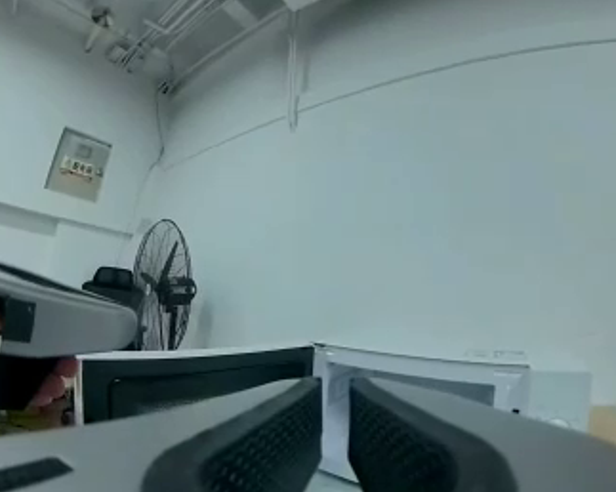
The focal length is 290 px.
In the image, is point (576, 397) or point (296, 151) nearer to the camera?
point (576, 397)

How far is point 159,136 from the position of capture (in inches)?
103.16

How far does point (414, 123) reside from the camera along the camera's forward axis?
1.13 m

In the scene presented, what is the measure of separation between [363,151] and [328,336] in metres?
0.83

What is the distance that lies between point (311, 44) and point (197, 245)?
153.8 cm

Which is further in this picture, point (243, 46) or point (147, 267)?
point (243, 46)

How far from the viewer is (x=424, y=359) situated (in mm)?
381

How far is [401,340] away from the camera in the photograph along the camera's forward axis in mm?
1000

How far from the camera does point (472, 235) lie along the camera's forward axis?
0.92 m

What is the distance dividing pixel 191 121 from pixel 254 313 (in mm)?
1867

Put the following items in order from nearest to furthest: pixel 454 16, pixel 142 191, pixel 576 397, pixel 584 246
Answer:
pixel 576 397 → pixel 584 246 → pixel 454 16 → pixel 142 191

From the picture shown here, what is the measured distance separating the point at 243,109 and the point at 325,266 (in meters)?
1.35

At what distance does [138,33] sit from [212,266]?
2.17 meters

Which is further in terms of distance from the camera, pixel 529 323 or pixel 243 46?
pixel 243 46

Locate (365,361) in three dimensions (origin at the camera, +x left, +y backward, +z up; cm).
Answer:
(-8.8, -43.6, -18.4)

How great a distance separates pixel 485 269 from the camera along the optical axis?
2.854 feet

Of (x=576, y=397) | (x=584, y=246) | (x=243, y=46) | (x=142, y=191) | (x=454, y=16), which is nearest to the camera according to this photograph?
(x=576, y=397)

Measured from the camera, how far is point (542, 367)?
0.904ft

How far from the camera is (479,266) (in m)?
0.88

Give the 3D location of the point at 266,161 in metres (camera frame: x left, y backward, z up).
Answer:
(0.251, -1.647, 0.494)

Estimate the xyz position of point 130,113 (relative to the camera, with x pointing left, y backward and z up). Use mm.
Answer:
(1707, -2396, 1228)

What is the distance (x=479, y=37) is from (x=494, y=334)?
4.238 ft

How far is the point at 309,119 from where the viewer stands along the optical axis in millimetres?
1508
